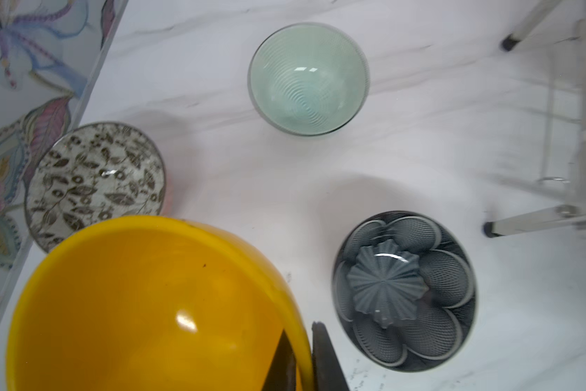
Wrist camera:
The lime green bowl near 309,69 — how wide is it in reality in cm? 11.5cm
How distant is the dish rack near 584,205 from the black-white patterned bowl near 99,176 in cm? 41.9cm
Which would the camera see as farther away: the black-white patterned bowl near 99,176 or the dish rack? The black-white patterned bowl
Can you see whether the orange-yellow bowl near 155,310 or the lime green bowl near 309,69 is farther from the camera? The lime green bowl
